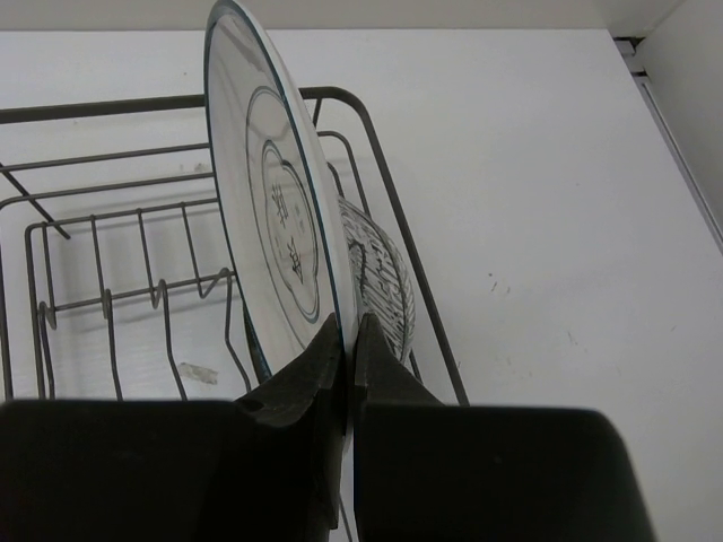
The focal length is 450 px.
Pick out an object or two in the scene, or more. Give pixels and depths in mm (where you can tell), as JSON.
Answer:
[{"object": "white plate", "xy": [277, 215], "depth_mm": 194}, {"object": "glass plate", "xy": [384, 288]}]

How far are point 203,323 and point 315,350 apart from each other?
249 millimetres

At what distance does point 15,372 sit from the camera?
289 millimetres

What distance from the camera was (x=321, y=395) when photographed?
0.262ft

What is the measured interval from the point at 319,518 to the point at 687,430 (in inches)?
18.00

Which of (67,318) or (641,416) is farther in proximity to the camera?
(641,416)

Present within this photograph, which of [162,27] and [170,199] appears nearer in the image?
[170,199]

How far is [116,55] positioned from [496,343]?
1.360ft

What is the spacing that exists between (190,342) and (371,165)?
0.716ft

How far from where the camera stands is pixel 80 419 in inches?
1.29

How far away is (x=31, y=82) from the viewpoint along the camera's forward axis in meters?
0.355

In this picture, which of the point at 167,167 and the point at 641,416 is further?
the point at 641,416

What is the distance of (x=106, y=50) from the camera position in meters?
0.382

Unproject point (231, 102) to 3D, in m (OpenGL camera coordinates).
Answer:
(-0.063, 0.074, -0.196)

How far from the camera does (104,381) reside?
11.78 inches

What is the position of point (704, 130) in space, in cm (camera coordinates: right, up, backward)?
(42.0, 17.3, -55.3)

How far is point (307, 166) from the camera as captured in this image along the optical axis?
0.386 feet

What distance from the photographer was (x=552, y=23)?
0.530 m
